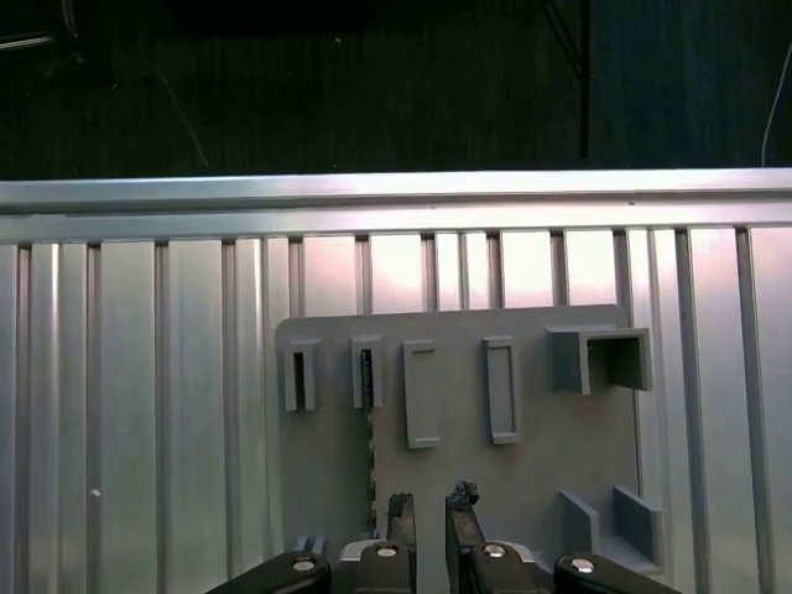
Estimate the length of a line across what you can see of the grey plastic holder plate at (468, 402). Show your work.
True span ~ 20.7 cm
Edge pixels: (282, 458), (636, 443)
Apparent span = sqrt((636 - 282)**2 + (458 - 443)**2) = 354 px
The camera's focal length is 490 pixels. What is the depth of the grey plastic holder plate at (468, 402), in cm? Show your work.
Depth = focal length * true span / apparent span = 490 * 20.7 / 354 = 28.7 cm
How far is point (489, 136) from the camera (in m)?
1.111
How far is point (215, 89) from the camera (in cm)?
109.2
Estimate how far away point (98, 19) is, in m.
1.088
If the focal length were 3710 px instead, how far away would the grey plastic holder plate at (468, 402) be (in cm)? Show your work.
Depth = focal length * true span / apparent span = 3710 * 20.7 / 354 = 216.9 cm
